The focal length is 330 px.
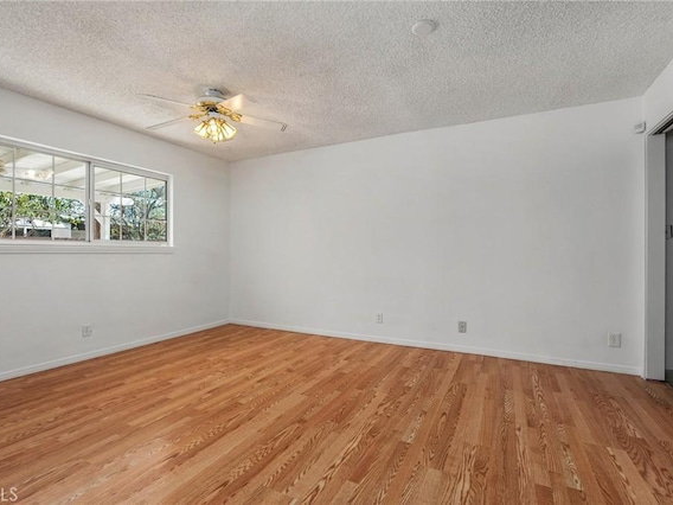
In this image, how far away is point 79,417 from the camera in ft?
7.36

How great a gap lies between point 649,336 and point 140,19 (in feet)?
15.2

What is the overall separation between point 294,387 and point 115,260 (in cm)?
262

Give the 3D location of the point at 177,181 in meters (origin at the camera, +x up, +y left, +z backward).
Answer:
(0.95, 2.16, -4.48)

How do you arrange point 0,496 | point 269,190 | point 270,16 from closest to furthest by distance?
point 0,496
point 270,16
point 269,190

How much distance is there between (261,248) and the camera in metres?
5.07

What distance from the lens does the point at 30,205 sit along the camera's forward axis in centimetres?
317

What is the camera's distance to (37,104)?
3.11 m

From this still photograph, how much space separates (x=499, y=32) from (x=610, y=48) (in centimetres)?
87

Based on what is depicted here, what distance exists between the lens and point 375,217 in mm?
4248

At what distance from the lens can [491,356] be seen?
3.60 m

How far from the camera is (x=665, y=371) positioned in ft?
9.64

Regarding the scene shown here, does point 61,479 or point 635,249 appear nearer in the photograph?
point 61,479

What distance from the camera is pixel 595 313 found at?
3246 mm

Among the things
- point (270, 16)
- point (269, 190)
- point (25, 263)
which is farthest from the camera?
point (269, 190)

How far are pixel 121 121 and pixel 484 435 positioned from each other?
447 cm

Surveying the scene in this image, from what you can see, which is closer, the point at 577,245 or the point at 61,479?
the point at 61,479

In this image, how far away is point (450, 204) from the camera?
3.83 m

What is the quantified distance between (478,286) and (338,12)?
293cm

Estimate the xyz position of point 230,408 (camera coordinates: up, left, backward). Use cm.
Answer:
(-112, 77, -239)

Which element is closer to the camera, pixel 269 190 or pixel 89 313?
pixel 89 313

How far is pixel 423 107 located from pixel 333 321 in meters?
2.81

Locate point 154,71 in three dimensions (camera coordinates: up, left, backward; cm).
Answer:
(144, 145, -263)
